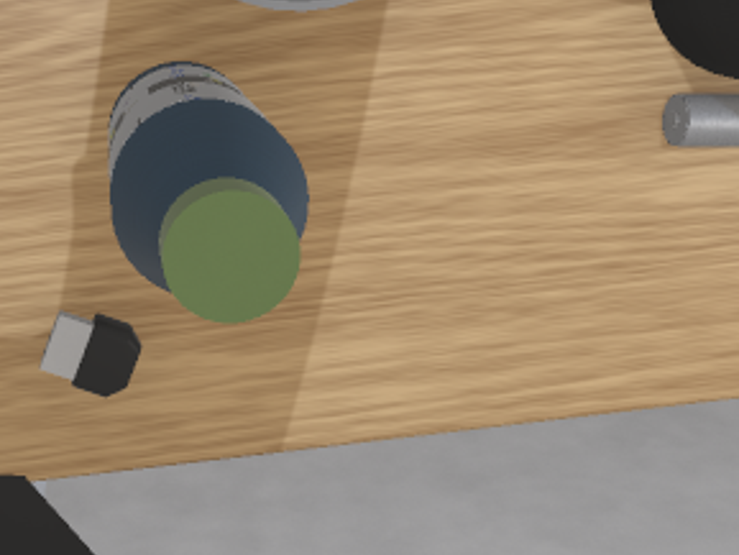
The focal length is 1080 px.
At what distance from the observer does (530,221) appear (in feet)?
1.38

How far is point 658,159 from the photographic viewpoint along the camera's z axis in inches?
16.74

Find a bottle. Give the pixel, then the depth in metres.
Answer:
(223, 216), 0.230 metres

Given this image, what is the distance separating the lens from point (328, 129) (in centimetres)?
39.3

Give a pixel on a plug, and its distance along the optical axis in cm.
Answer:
[93,351], 38.2 cm

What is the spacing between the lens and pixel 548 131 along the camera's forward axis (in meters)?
0.41
